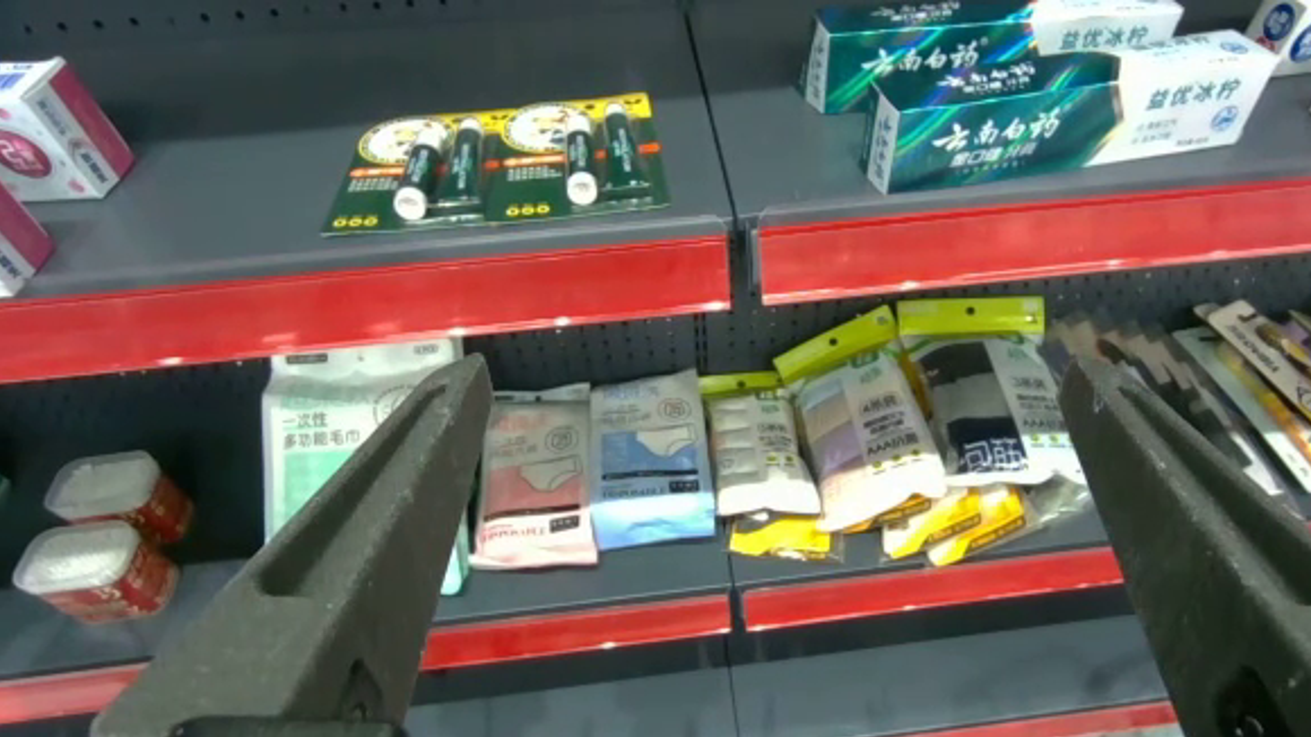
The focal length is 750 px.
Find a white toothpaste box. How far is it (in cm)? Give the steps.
Location: (62, 150)
Endpoints: (63, 62), (63, 197)
Size in the image = 197 - 62 = 135 px
True size ≈ 7.0 cm
Distance = focal length · true size / size in the image = 750 · 7.0 / 135 = 38.9 cm
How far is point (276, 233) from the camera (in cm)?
38.9
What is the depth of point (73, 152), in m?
0.403
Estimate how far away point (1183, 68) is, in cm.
38.8
